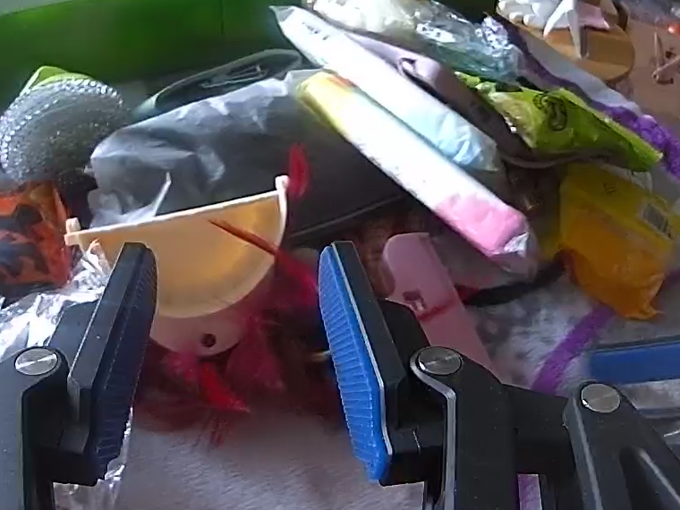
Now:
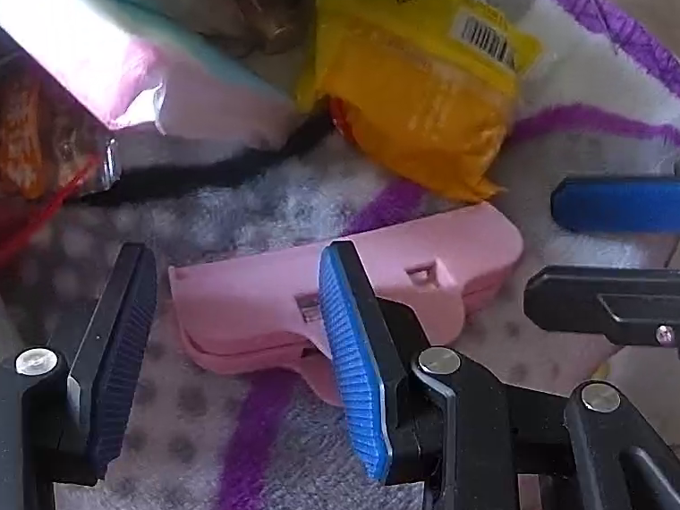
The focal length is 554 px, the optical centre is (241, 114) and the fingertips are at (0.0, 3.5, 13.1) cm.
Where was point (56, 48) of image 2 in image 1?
[457, 207]
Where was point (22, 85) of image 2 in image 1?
[380, 224]
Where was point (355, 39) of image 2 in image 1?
[584, 215]
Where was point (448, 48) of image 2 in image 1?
[636, 224]
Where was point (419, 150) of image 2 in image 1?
[616, 285]
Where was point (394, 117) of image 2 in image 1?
[604, 264]
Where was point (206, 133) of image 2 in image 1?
[517, 265]
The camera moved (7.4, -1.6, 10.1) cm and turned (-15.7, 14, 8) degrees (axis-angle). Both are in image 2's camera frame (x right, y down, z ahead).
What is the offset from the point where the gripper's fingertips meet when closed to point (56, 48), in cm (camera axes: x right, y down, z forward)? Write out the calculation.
In image 1: (457, 207)
Lens distortion: too large to triangulate
Estimated depth ≈ 11.5 cm
Right of the camera ≈ -4.0 cm
Down from the camera ≈ -1.4 cm
Offset = (right, down, depth) - fingertips = (-4.0, -1.4, 11.5) - (0.0, 3.5, 13.1) = (-4.0, -4.9, -1.6) cm
If I closed now, would that point be between the fingertips? no
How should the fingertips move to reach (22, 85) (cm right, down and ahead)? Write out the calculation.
In image 1: (380, 224)
Lens distortion: too large to triangulate
Estimated depth ≈ 16.7 cm
Right of the camera ≈ -7.0 cm
Down from the camera ≈ -0.9 cm
Offset = (right, down, depth) - fingertips = (-7.0, -0.9, 16.7) - (0.0, 3.5, 13.1) = (-7.0, -4.4, 3.6) cm
If I closed now, would that point be between the fingertips? no
